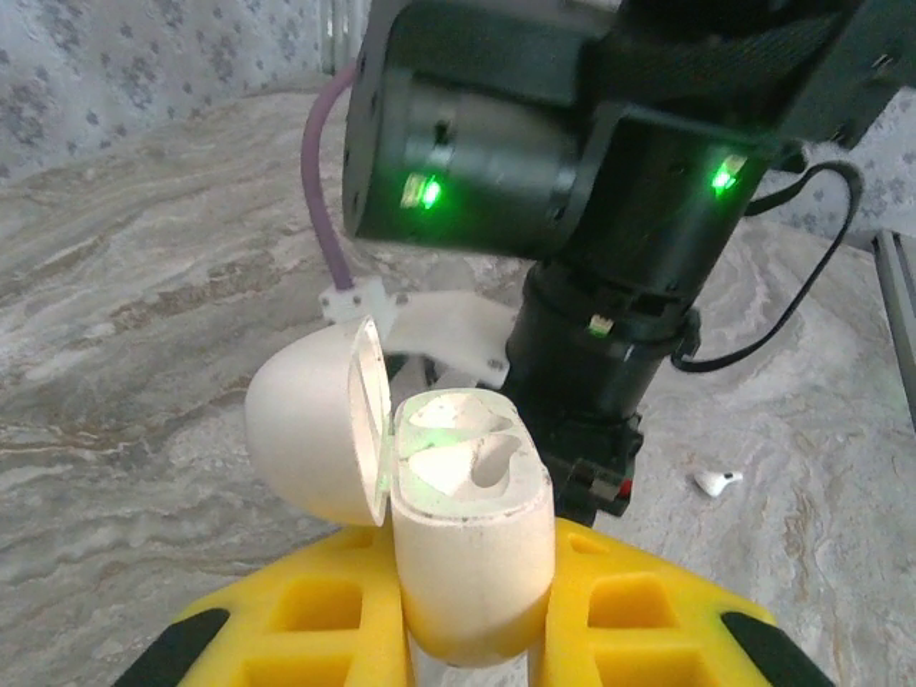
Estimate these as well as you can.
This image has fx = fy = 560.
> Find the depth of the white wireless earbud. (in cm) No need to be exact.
32 centimetres.
